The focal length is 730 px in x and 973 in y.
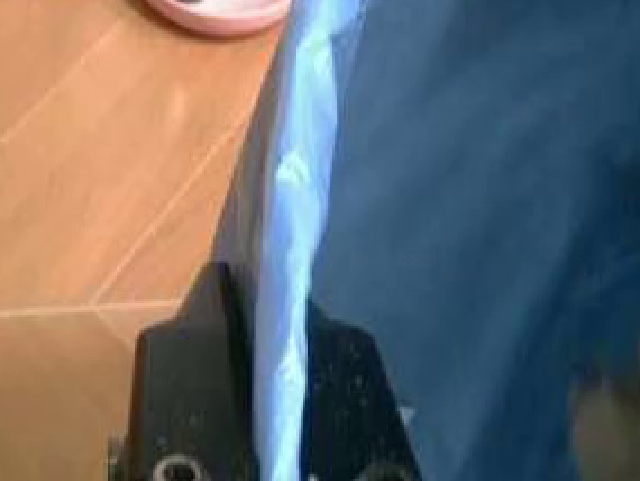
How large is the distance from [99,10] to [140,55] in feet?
0.187

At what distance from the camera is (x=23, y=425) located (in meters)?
0.491

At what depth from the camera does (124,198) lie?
596 millimetres

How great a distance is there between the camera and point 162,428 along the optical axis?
96 millimetres

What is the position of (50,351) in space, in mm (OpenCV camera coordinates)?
(-202, 62, 522)

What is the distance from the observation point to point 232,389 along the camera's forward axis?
0.335ft

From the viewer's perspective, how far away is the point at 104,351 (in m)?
0.533

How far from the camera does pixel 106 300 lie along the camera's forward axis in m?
0.551

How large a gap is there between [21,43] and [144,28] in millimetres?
116

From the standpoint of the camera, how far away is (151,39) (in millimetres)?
681

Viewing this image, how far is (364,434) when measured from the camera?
0.339 feet

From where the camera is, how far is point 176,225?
597 mm

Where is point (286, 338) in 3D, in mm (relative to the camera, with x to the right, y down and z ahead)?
(-5, 10, 98)

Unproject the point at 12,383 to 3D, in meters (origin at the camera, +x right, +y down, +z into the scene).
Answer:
(-0.226, 0.078, 0.503)

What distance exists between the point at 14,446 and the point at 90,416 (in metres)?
0.056
